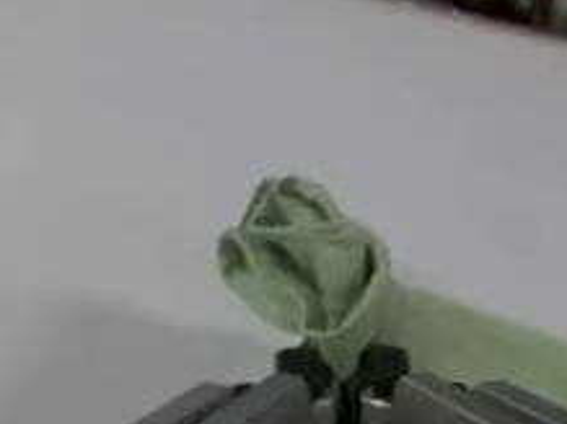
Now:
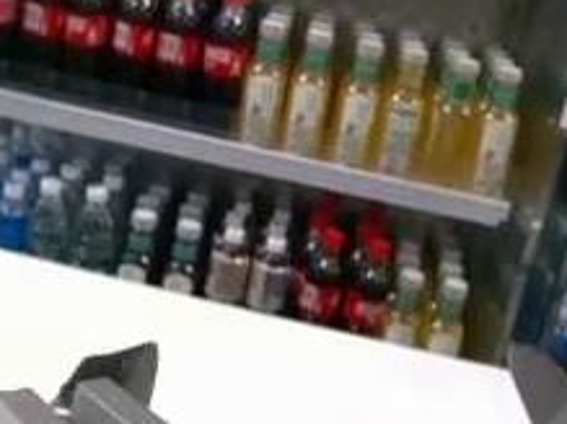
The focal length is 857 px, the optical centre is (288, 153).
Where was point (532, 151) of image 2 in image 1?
out of view
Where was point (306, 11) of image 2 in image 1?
out of view
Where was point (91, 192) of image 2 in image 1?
out of view
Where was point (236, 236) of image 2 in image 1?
out of view
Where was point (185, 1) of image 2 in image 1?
out of view
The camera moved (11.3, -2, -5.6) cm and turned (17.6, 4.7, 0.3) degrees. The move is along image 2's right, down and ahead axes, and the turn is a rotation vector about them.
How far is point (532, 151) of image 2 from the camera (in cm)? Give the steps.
In image 1: out of view, so can't triangulate
Estimated depth ≈ 128.5 cm
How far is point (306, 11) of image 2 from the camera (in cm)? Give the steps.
In image 1: out of view, so can't triangulate
Estimated depth ≈ 153.4 cm
